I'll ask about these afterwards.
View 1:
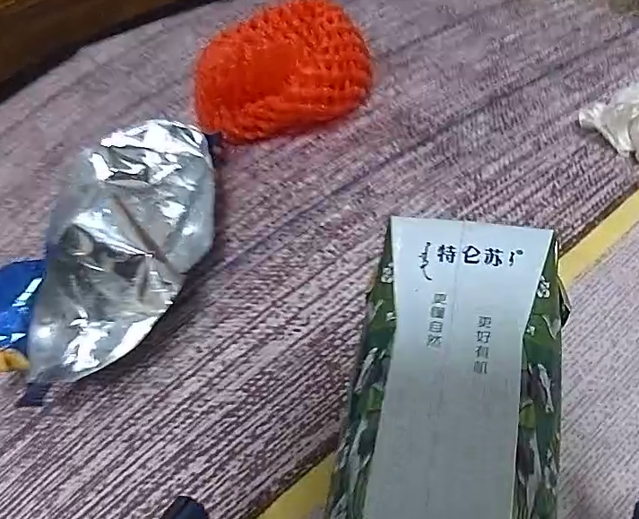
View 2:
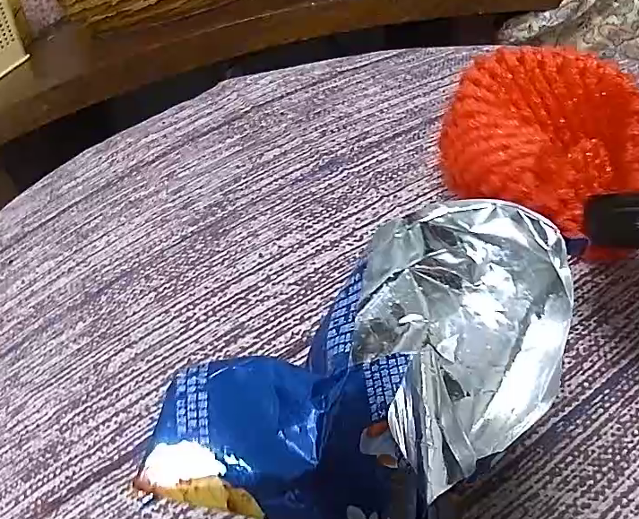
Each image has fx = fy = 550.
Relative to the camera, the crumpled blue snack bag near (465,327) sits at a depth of 4.6 inches.
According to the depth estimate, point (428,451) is 4.0 inches from the camera.
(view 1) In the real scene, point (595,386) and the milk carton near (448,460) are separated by 3.2 inches, point to point.
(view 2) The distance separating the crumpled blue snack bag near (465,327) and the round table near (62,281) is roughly 7.7 inches.
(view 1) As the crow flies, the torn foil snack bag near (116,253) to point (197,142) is 2.7 inches.
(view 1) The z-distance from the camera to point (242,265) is 8.4 inches.
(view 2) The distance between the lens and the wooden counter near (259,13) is 19.9 inches.
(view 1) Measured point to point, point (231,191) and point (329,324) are 3.4 inches apart.
